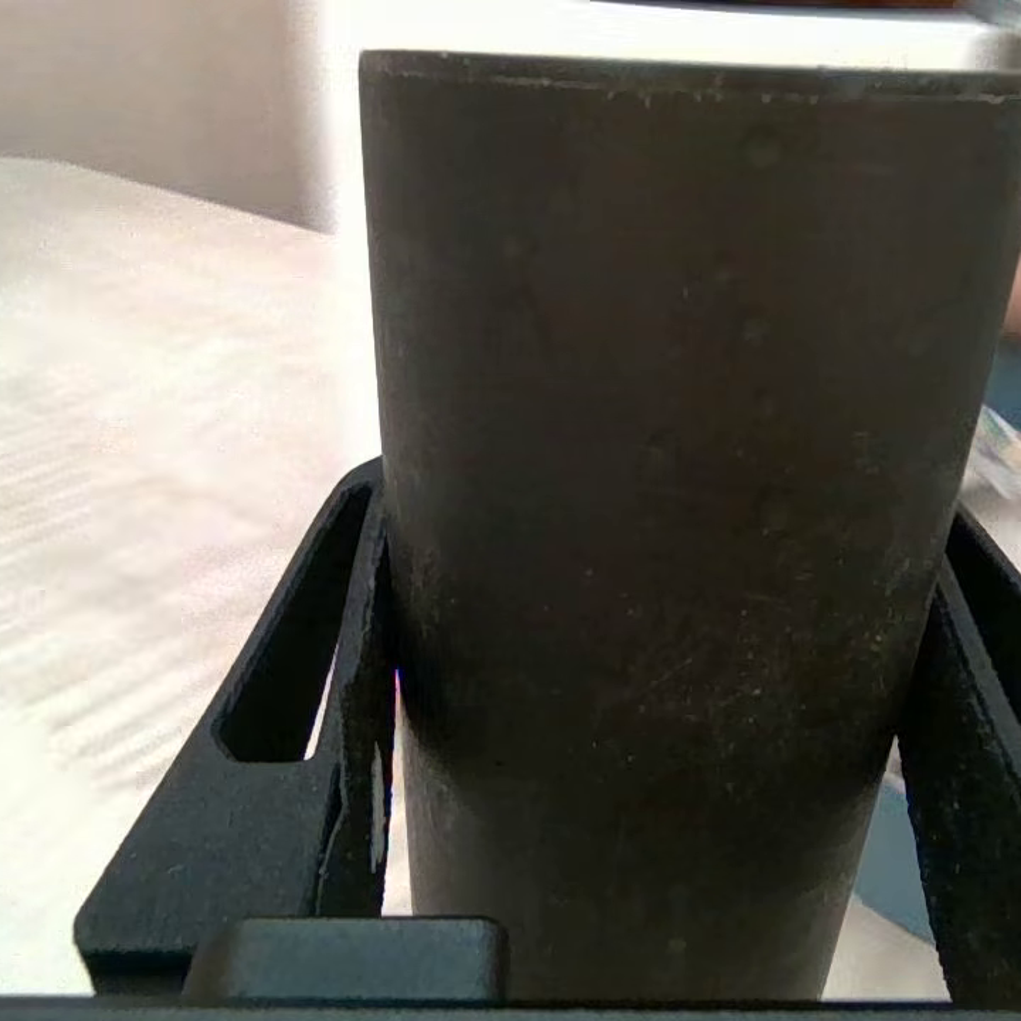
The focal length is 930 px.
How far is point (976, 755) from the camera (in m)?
0.077
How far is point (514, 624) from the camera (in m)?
0.078
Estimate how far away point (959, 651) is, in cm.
8.4
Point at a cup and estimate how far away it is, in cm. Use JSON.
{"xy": [692, 468], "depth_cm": 6.6}
